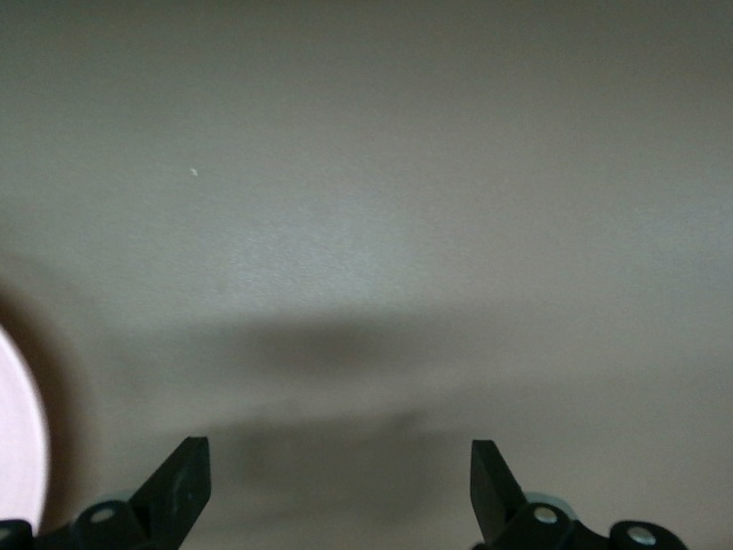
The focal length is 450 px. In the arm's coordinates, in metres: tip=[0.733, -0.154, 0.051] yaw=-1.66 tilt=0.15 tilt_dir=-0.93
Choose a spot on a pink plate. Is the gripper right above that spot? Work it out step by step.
Pink plate: at (18, 441)
Spot straight below the gripper: (336, 406)
Offset right in the picture: about -0.135 m
Offset up in the picture: about -0.004 m
Picture right, in the arm's axes = (cos(yaw), sin(yaw)) = (cos(-1.66), sin(-1.66)) = (-0.089, -0.996)
Picture up, in the arm's axes = (-sin(yaw), cos(yaw)) = (0.996, -0.089)
Move = offset right * picture right + offset up * picture up = -0.135 * (-0.089, -0.996) + (-0.004) * (0.996, -0.089) = (0.008, 0.135) m
Goal = tip + move = (0.733, -0.154) + (0.008, 0.135) = (0.741, -0.019) m
Length of the move = sqrt(0.008^2 + 0.135^2) = 0.135 m
Lined up (within 0.02 m)? 0.135 >= 0.02, so no
